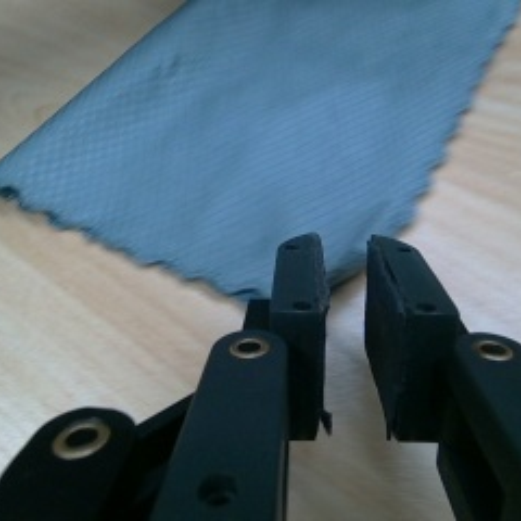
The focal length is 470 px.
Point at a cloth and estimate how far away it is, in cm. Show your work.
Position in the image: (257, 133)
Opposite edges: (16, 148), (443, 148)
Apparent size = 443 − 16 = 427 px
Actual size ≈ 14.5 cm
Distance = focal length × actual size / apparent size = 470 × 14.5 / 427 = 16.0 cm
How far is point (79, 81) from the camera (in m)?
0.18
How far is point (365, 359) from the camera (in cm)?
11.6
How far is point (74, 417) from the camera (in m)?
0.06
